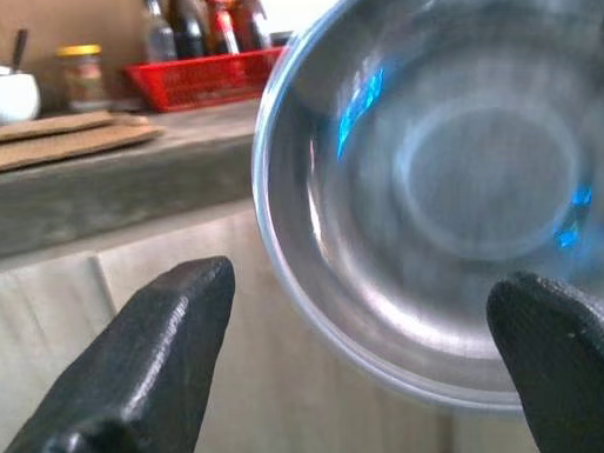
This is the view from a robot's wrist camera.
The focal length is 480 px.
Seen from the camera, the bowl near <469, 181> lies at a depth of 6.6 in.
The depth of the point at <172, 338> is 2.7 in.
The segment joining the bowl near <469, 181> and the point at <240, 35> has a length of 34.1 in.
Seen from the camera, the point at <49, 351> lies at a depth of 22.1 in.
